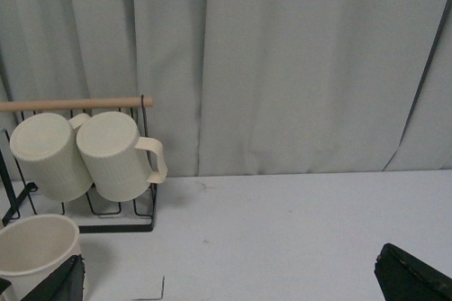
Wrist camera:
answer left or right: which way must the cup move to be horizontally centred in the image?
Right.
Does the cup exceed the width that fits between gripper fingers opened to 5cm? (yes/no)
Yes.
